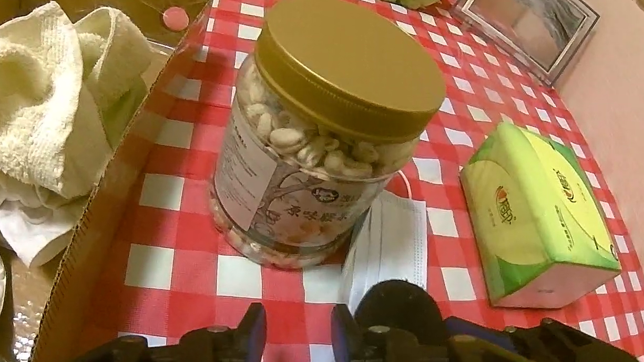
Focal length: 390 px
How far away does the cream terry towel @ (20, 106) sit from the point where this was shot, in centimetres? 14.0 centimetres
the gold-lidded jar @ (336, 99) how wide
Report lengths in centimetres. 8.5 centimetres
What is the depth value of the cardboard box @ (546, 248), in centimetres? 21.8 centimetres
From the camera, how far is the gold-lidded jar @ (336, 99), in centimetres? 14.6 centimetres
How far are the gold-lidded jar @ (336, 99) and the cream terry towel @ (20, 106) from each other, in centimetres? 14.2 centimetres
